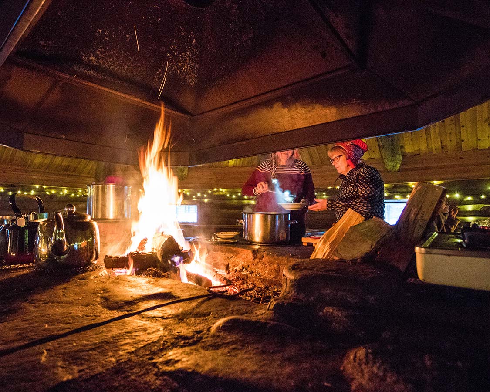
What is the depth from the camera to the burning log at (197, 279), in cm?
259.6
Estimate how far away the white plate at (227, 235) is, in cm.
372.3
